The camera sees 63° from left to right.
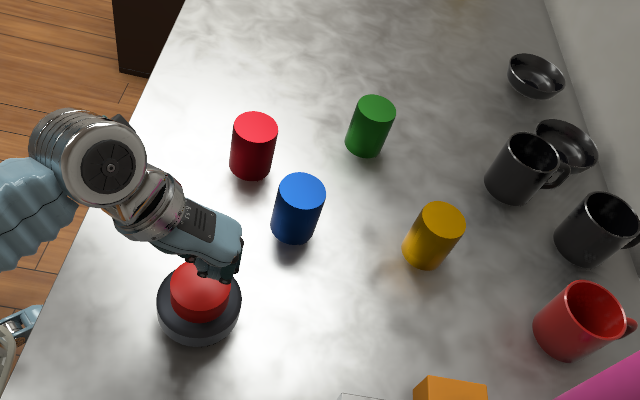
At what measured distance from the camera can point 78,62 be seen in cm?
219.6

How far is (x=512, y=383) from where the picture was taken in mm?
690

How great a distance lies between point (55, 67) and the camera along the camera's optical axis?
2150 millimetres

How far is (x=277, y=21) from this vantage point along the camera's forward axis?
1074 millimetres

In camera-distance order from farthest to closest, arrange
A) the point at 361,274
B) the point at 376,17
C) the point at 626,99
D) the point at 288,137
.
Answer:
the point at 376,17
the point at 626,99
the point at 288,137
the point at 361,274

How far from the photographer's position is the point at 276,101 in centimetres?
92.6

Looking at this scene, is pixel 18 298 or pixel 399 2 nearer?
pixel 399 2

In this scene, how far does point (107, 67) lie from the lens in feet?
7.26

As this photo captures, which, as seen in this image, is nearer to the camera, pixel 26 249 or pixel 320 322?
pixel 26 249

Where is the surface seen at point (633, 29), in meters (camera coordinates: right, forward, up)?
(0.593, 0.993, 0.323)

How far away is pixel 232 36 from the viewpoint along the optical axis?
101.2 centimetres

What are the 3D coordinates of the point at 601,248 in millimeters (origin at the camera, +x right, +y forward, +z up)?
(424, 791, -73)

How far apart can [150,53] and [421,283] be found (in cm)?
174.8

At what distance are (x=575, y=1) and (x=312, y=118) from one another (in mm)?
752

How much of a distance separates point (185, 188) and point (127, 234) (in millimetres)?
336

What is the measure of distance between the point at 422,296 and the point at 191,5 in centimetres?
72.6

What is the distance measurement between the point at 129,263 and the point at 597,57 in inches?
39.17

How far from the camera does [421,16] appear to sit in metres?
1.21

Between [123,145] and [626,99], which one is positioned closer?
[123,145]

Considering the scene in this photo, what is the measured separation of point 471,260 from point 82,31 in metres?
2.15

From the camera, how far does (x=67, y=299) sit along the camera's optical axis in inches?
24.94

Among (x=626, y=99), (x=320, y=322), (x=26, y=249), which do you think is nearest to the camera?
(x=26, y=249)

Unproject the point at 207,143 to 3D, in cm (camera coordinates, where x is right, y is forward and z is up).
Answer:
(-17.8, 83.2, 9.0)
